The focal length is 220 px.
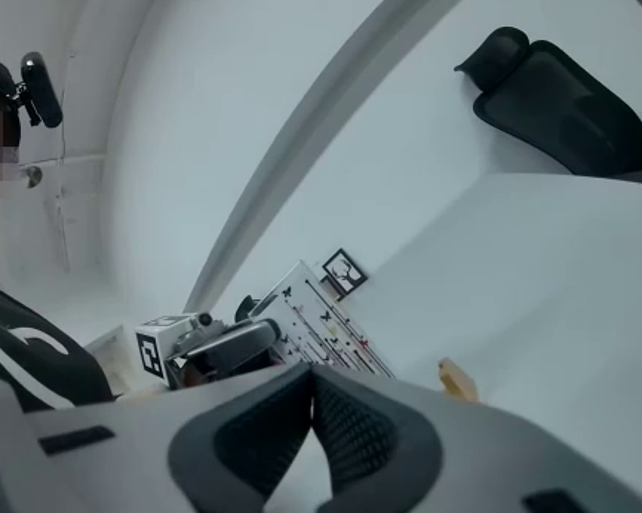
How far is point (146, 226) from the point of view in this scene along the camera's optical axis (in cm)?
136.1

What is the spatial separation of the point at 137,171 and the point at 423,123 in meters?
1.697

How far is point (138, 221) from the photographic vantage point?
4.558 ft

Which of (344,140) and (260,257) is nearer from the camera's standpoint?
(344,140)

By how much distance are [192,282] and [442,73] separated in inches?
66.85

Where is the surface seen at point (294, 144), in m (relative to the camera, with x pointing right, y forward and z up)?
(-0.119, 0.931, 0.496)

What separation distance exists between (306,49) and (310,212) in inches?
26.59

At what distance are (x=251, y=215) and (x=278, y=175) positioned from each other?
271 millimetres

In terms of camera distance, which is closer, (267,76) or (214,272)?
(267,76)

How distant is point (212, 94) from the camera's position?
848mm

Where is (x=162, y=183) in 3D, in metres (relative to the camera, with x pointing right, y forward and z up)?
(-0.954, 1.156, 0.442)

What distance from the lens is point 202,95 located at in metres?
0.869

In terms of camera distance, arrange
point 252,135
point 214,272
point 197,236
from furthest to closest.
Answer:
point 214,272 → point 197,236 → point 252,135

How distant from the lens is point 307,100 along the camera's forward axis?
75.5cm

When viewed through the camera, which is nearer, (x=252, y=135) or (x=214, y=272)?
(x=252, y=135)

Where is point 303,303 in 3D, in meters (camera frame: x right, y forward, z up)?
(-0.016, 0.191, -0.041)

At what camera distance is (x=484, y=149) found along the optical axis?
673 mm

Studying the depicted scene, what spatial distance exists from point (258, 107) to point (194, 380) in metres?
0.955

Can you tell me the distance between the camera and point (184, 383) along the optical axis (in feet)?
0.694

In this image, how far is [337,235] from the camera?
1.017 metres

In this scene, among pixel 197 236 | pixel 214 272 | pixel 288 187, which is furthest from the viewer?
pixel 214 272

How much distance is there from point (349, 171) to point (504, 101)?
2.021 feet

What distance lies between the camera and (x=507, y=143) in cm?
62.8
